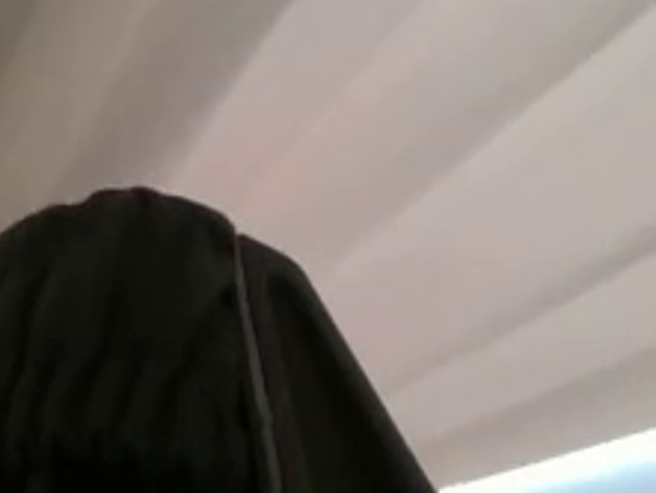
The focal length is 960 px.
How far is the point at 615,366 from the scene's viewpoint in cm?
112.5

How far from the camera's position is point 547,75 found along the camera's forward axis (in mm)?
732

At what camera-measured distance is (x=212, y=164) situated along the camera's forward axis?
860 millimetres

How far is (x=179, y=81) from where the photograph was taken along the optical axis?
79.4 cm

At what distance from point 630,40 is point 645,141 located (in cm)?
11.3

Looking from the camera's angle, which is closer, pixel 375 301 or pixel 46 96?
pixel 46 96

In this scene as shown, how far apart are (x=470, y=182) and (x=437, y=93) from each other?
118 millimetres

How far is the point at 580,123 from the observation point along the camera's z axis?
77.2cm

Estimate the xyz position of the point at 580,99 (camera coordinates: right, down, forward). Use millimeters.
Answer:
(173, -103, 749)

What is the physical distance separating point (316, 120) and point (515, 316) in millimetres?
358

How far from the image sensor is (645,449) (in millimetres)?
1200

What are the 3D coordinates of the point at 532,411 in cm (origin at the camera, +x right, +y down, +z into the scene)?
(24.4, 20.5, 125.9)

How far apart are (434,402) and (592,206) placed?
50.2 centimetres

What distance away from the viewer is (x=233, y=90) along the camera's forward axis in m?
0.768

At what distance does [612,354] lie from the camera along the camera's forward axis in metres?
1.095

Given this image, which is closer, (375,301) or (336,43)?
(336,43)

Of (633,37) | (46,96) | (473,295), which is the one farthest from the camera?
(473,295)

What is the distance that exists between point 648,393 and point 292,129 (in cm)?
55.7

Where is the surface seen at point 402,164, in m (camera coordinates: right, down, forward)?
(0.057, -0.067, 0.844)

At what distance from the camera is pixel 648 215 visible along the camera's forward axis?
863 millimetres

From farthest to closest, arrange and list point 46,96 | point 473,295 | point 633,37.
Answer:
point 473,295 > point 46,96 > point 633,37

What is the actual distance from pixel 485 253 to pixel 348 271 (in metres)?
0.140
